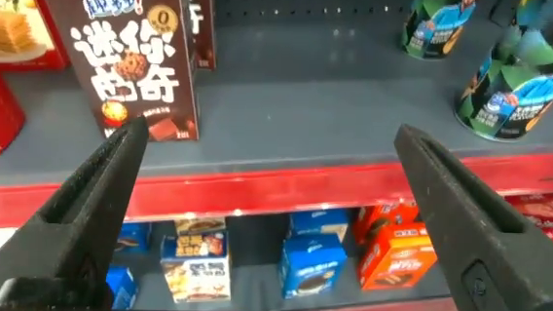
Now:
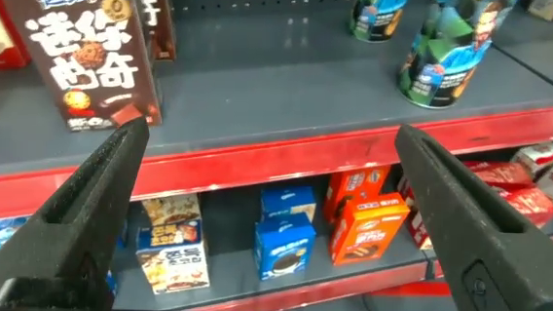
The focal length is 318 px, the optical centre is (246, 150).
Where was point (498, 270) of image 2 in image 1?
on the gripper
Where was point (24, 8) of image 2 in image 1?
[70, 16]
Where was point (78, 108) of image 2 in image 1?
[114, 119]
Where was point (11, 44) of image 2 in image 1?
[52, 46]
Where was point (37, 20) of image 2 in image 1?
[81, 29]
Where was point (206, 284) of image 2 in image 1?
[228, 297]
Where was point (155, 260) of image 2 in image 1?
[178, 271]
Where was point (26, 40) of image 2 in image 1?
[69, 48]
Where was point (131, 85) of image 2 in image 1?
[171, 99]
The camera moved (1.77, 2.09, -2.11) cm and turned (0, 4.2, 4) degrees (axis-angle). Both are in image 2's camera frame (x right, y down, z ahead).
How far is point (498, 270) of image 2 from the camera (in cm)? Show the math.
Same point in image 1: it moves with the camera, so can't triangulate
Depth by eye ≈ 7.1 cm
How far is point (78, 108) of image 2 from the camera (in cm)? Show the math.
Same point in image 1: (114, 119)
Lens distortion: small
Corrected for the turn = (114, 119) rotated by (0, -4.2, -4) degrees = (84, 128)
Disparity in y = 128 - 108 = 20 px
Pixels from centre = 128 - 150 = -22 px
Depth = (focal length · move down - pixels from centre · move ahead) / disparity = (318 · 2.09 - (-22) · (-2.11)) / 20 = (664.62 - 46.42) / 20 = 618.2 / 20 = 30.9 cm
